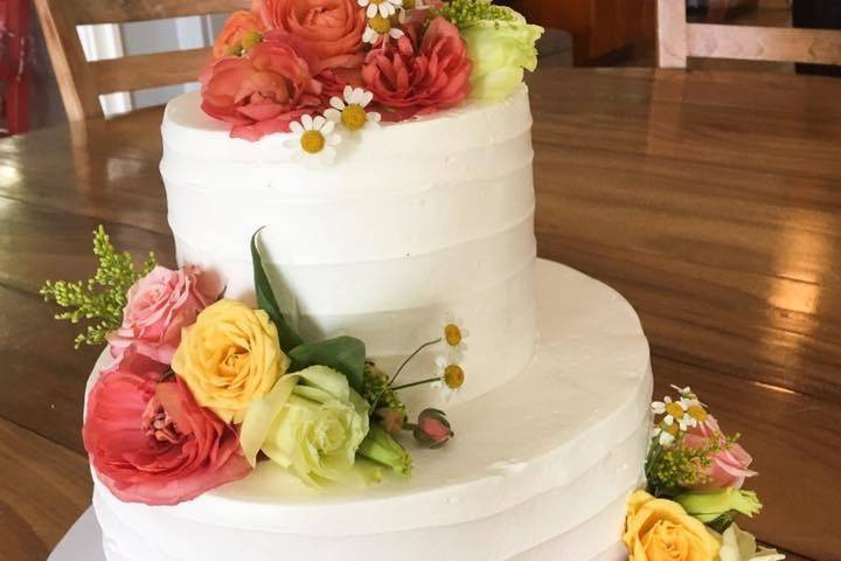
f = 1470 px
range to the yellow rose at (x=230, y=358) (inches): 23.6
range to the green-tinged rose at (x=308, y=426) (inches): 22.7
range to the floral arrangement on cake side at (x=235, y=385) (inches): 23.3
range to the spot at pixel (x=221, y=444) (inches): 23.8
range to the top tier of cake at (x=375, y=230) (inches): 24.6
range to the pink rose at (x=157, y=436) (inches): 23.6
